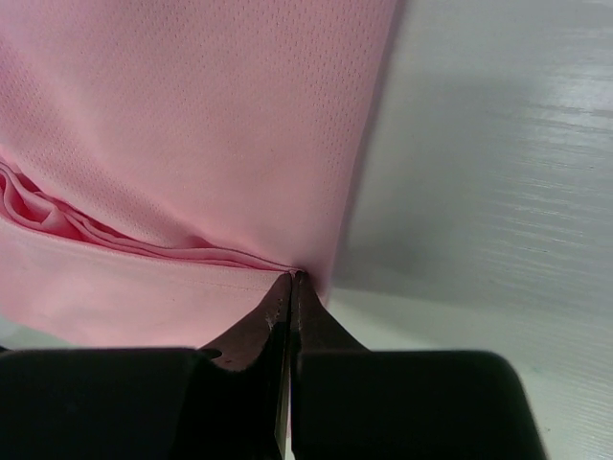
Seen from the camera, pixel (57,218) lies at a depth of 6.8 in.
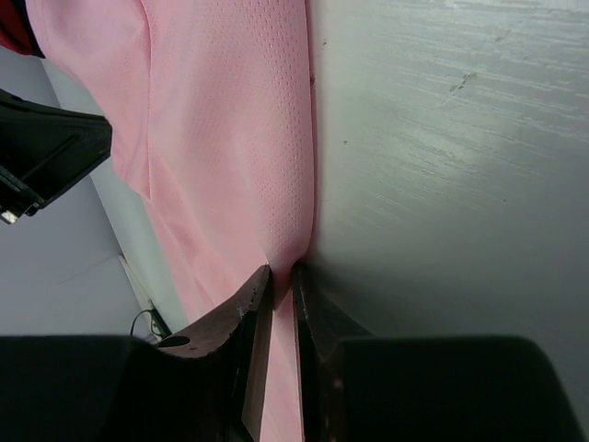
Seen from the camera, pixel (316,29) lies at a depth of 3.6 in.
